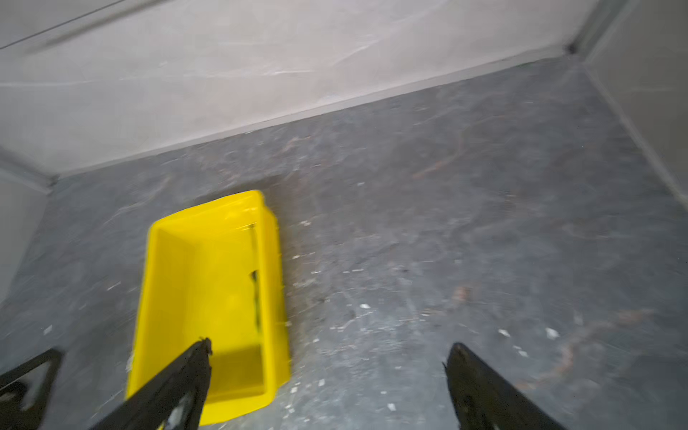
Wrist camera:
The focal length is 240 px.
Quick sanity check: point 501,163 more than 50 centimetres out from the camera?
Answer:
no
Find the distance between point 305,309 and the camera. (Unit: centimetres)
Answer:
approx. 34.2 centimetres
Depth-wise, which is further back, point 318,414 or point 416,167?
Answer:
point 416,167
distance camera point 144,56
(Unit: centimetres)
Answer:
approx. 39.0 centimetres
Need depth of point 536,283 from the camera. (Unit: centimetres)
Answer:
approx. 29.4 centimetres
